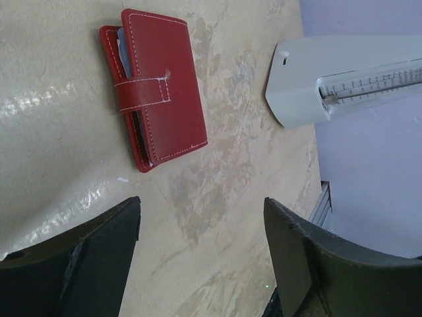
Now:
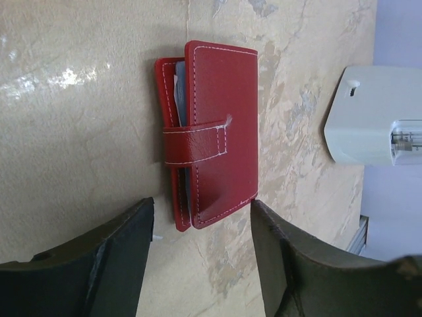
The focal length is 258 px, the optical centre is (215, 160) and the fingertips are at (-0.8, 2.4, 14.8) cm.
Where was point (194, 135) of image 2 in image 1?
[139, 84]
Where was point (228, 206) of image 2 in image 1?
[180, 148]
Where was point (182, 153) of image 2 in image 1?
[131, 99]
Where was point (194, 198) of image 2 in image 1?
[148, 138]
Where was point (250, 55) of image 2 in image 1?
[179, 24]
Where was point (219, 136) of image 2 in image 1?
[161, 86]
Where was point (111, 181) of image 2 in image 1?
[76, 127]
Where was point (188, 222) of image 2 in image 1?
[148, 165]
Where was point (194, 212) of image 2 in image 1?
[150, 151]
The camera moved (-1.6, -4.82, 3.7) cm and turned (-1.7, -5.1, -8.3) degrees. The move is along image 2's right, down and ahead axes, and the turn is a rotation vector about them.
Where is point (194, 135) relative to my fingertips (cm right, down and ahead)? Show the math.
In image 1: (139, 84)
Lens distortion: small
Without the rotation = (139, 84) rotated by (1.7, 5.1, 8.3) degrees = (175, 69)
Shift in y = 69 − 135 = -66 px
Pixels from centre = 69 − 160 = -91 px
Depth = (focal length × move down − pixels from centre × move ahead) / shift = (258 × (-4.82) − (-91) × 3.7) / (-66) = (-1243.56 − (-336.7)) / (-66) = -906.86 / (-66) = 13.7 cm
Right of the camera = (x − centre x) × depth / focal length = (194 − 215) × 13.7 / 258 = -1.1 cm
Down from the camera = (y − centre y) × depth / focal length = (135 − 160) × 13.7 / 258 = -1.3 cm
Offset = (right, down, depth) − fingertips = (-1.1, -1.3, 13.7) − (-0.8, 2.4, 14.8) = (-0.3, -3.7, -1.1) cm
Would the fingertips close on that exact spot? no
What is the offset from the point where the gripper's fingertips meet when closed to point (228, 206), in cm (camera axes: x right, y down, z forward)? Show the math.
In image 1: (180, 148)
Lens distortion: small
Without the rotation = (180, 148) rotated by (1.7, 5.1, 8.3) degrees = (206, 137)
Shift in y = 137 − 206 = -69 px
Pixels from centre = 137 − 160 = -23 px
Depth = (focal length × move down − pixels from centre × move ahead) / shift = (258 × (-4.82) − (-23) × 3.7) / (-69) = (-1243.56 − (-85.1)) / (-69) = -1158.46 / (-69) = 16.8 cm
Right of the camera = (x − centre x) × depth / focal length = (228 − 215) × 16.8 / 258 = 0.8 cm
Down from the camera = (y − centre y) × depth / focal length = (206 − 160) × 16.8 / 258 = 3.0 cm
Offset = (right, down, depth) − fingertips = (0.8, 3.0, 16.8) − (-0.8, 2.4, 14.8) = (1.6, 0.6, 2.0) cm
Would the fingertips close on that exact spot? maybe
